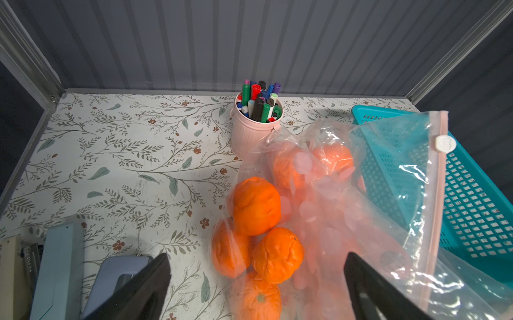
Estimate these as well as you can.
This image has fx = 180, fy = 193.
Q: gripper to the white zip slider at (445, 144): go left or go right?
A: Right
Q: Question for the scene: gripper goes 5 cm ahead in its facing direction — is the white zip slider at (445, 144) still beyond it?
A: Yes
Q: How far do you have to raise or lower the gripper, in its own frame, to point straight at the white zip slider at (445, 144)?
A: Up by 2.5 cm
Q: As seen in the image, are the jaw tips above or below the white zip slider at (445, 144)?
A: Below
